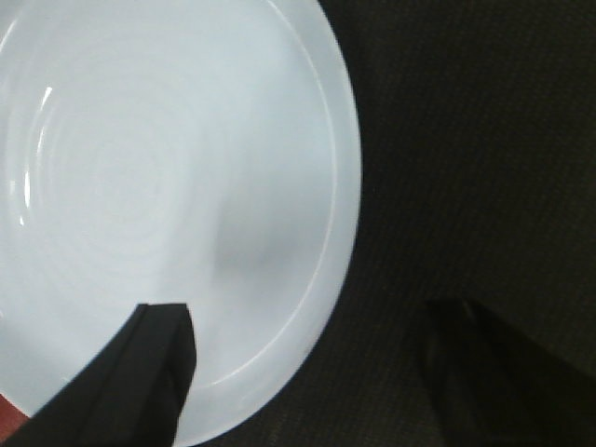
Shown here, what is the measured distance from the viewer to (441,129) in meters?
0.13

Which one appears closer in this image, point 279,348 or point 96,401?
point 96,401

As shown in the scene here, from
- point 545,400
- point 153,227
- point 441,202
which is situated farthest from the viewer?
point 153,227

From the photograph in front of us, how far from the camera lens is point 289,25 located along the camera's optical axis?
0.427ft

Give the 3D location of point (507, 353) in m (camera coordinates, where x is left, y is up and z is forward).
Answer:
(-0.038, -0.027, 0.085)

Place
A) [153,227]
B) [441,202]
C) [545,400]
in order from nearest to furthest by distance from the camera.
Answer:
[545,400]
[441,202]
[153,227]

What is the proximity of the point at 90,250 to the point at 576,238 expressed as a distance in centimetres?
16.1

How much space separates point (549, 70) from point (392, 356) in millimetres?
89

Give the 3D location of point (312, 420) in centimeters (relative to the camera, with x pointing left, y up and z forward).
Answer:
(-0.5, -6.6, 14.4)

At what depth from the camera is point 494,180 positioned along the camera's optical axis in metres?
0.12

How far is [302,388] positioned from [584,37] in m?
0.13

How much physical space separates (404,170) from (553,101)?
4.1cm

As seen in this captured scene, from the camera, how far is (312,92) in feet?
0.44

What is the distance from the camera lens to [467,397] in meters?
0.08

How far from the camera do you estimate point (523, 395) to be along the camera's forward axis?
73 mm

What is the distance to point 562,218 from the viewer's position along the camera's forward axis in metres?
0.12

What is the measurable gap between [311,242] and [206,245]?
37mm

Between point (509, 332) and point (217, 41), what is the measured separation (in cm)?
11.2

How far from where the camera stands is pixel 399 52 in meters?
0.13

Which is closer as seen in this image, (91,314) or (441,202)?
(441,202)

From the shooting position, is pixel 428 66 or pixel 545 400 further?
pixel 428 66

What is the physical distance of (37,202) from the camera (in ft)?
0.61

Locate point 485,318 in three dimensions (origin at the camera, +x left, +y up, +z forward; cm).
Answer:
(-3.9, -2.3, 9.7)
